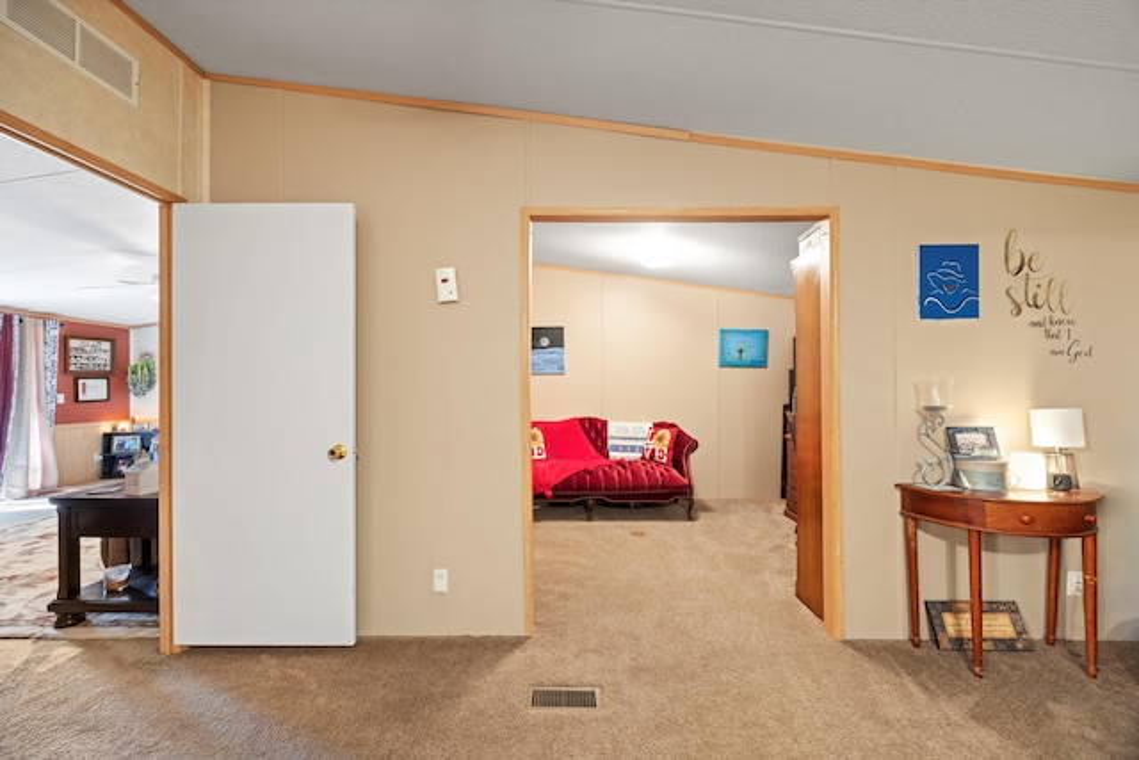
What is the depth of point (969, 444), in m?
2.648
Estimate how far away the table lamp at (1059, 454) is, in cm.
255.1
